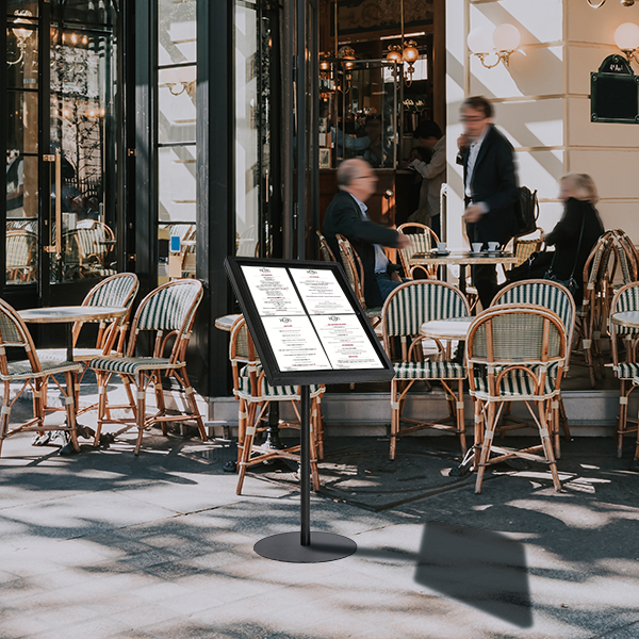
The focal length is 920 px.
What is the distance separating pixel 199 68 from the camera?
19.7ft

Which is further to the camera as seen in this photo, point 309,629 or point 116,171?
point 116,171

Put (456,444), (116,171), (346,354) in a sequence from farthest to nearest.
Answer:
(116,171), (456,444), (346,354)

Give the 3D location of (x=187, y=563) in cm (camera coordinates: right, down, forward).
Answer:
(-52, 97, 363)

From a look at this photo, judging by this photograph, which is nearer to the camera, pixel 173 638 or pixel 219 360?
pixel 173 638

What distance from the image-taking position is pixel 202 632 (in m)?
2.98

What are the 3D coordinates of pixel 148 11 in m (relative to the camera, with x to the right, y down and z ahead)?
(-1.18, -2.13, 6.34)

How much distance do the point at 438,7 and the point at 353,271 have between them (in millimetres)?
7570

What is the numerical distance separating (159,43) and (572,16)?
4.04m

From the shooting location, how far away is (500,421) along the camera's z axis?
5.91 m

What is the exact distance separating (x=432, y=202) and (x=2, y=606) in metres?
9.09

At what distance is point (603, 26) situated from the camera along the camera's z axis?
8.46 meters

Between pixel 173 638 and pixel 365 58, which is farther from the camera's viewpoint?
pixel 365 58

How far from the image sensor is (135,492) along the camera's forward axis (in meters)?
4.73

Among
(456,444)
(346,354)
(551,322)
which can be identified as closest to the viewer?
(346,354)

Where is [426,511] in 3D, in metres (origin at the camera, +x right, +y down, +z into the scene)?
(0.51, 0.92, 4.39)

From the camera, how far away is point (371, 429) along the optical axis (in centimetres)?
609

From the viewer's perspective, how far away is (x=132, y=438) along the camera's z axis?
19.9ft

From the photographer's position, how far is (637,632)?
298cm

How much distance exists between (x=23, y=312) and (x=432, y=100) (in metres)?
10.2

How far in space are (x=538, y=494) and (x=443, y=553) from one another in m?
1.09

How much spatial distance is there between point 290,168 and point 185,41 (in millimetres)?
1875

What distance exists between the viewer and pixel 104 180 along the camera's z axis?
29.1 feet
